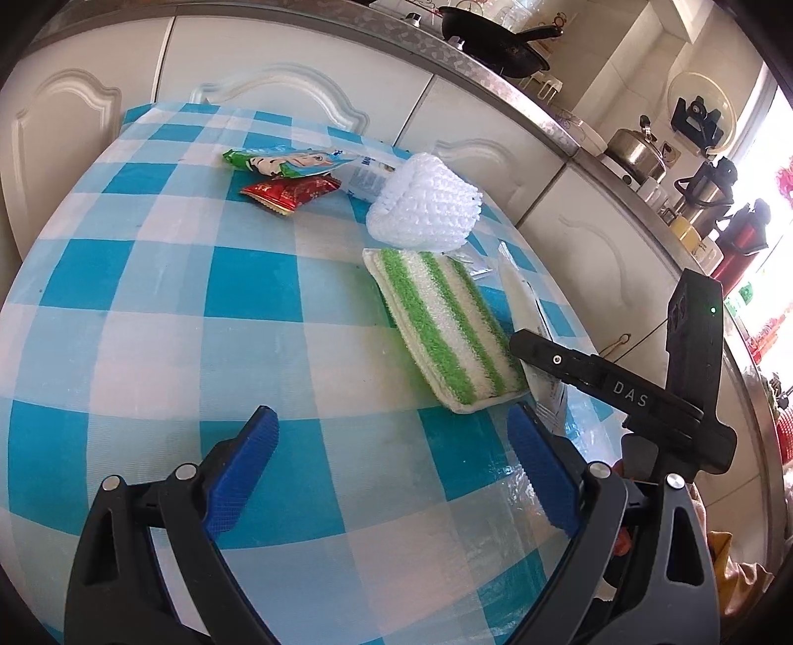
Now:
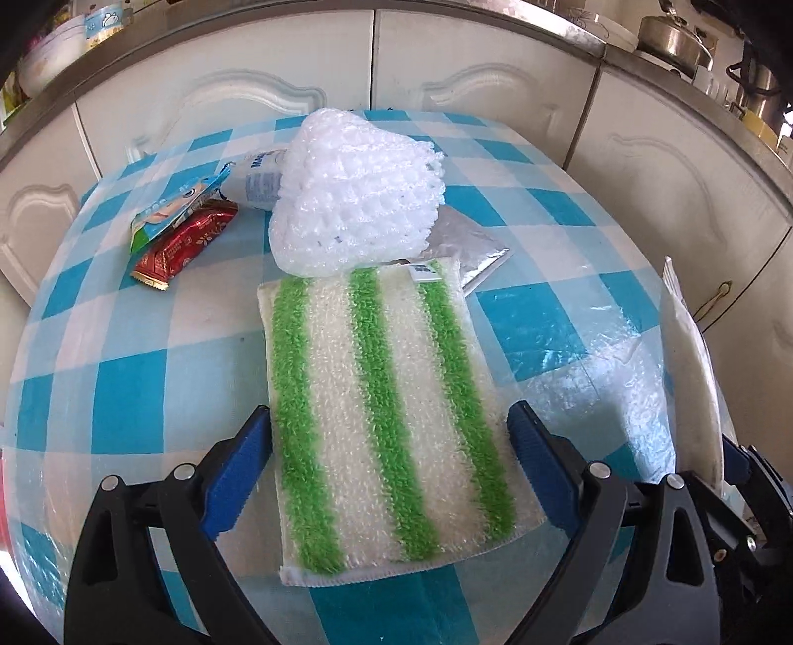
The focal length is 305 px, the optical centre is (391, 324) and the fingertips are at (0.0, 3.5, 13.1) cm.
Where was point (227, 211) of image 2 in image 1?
[333, 183]
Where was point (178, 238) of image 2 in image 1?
[302, 185]
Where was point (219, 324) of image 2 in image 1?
[338, 255]
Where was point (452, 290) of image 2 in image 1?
[471, 280]
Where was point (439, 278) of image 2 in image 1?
[464, 270]
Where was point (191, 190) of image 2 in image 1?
[317, 156]
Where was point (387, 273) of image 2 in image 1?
[439, 258]
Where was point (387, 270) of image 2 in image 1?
[439, 256]
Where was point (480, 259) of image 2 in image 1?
[480, 268]
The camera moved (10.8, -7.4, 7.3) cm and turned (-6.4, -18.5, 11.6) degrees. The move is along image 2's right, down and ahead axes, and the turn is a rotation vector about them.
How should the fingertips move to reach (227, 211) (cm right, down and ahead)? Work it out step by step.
Same point in image 1: (333, 183)
Lens distortion: too large to triangulate
Estimated depth ≈ 16.9 cm
Right of the camera ≈ -10.8 cm
Down from the camera ≈ -7.4 cm
Offset = (right, down, depth) − fingertips = (-10.8, -7.4, 16.9) − (0.0, 3.5, 13.1) = (-10.8, -10.9, 3.8) cm
Between the fingers? no
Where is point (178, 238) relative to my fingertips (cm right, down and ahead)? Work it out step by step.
Same point in image 1: (302, 185)
Lens distortion: too large to triangulate
Estimated depth ≈ 14.7 cm
Right of the camera ≈ -13.1 cm
Down from the camera ≈ -5.2 cm
Offset = (right, down, depth) − fingertips = (-13.1, -5.2, 14.7) − (0.0, 3.5, 13.1) = (-13.1, -8.7, 1.6) cm
Between the fingers? no
